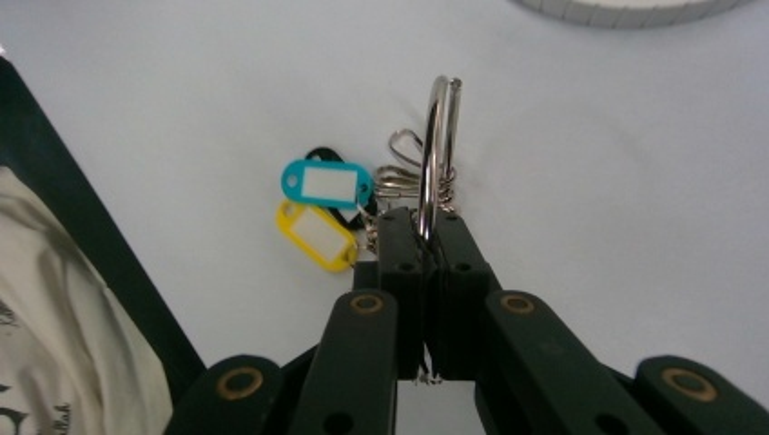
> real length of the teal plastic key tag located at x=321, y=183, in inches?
1.8 in.
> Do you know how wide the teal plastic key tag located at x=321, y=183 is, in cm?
2.1 cm.
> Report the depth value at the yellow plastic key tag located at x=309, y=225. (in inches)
7.8 in.
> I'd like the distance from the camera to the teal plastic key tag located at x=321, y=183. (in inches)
7.5 in.
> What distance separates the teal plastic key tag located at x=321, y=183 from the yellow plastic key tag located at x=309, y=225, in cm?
2.2 cm.
